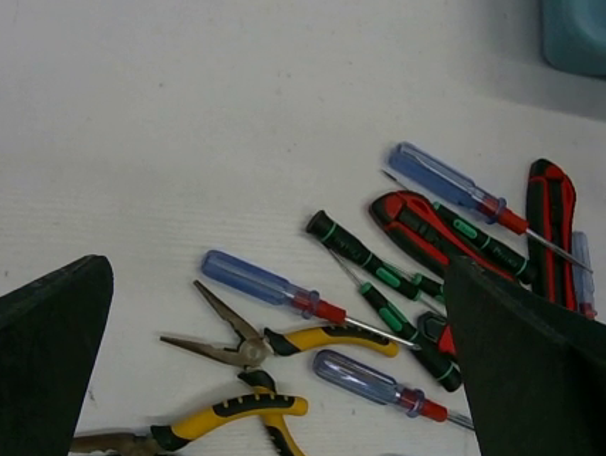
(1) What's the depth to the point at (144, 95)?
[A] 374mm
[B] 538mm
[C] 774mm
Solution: A
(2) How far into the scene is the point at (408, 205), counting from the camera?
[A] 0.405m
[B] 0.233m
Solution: A
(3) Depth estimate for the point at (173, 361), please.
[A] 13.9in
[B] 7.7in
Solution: A
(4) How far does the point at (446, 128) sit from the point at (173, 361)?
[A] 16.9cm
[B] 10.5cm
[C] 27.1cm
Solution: C
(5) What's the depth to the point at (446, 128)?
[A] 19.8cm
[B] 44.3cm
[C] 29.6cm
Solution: B
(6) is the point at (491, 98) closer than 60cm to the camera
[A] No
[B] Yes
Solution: B
